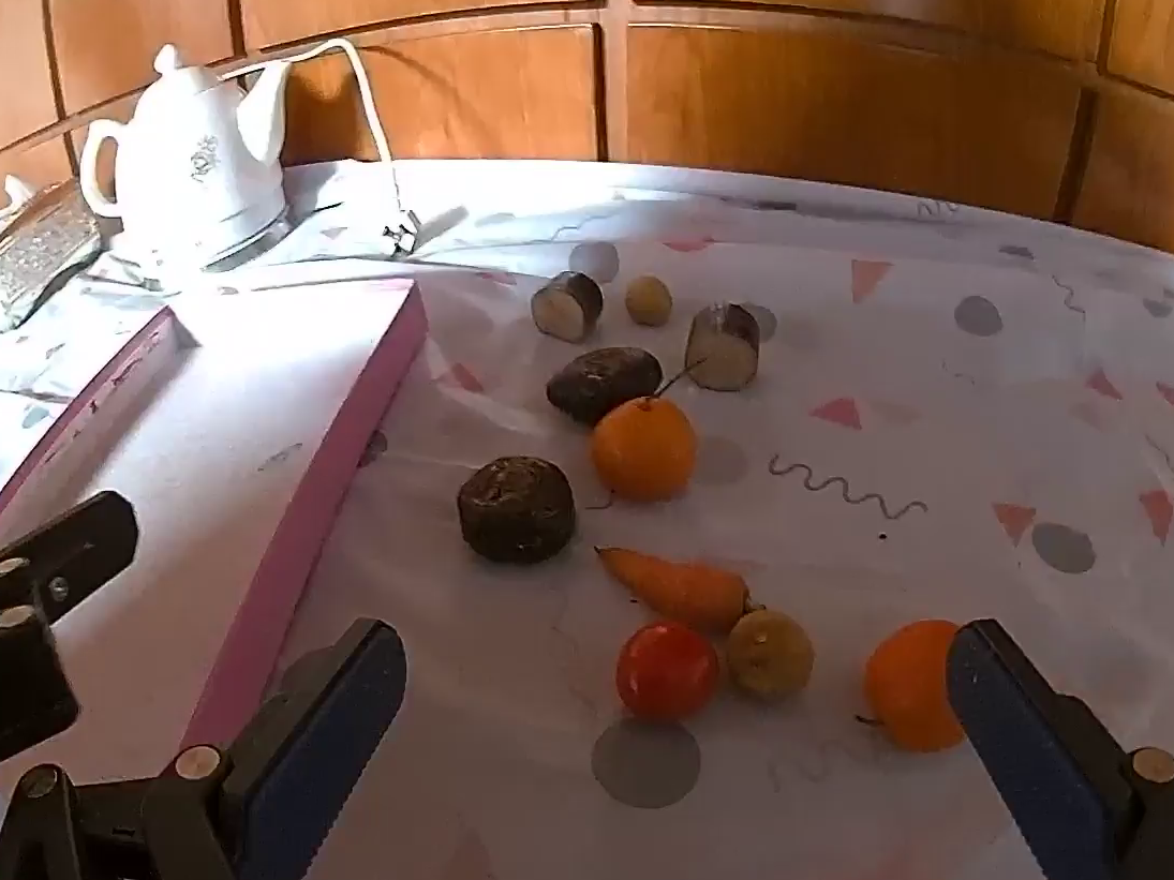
Question: Suppose the image is mirrored across its horizontal midline. Is the white kettle then right or left of centre?
Answer: Left.

Question: With x increasing rightward in the image, would sorting the list [the carrot, the white kettle] by descending x leave it unchanged?
Answer: Yes.

Question: If a sensor reports each object's distance from the lens in meters, which reading would be lower, the white kettle or the carrot?
Answer: The carrot.

Question: From the camera, which is not to the right of the other, the orange at 905,668 or the red tomato at 667,668?
Answer: The red tomato.

Question: Seen from the camera, does reaching the orange at 905,668 from its right put the hand between the red tomato at 667,668 and the orange at 905,668?
Answer: No.

Question: Suppose the image is mirrored top-to-bottom; is the carrot then positioned higher in it than the white kettle?
Answer: Yes.

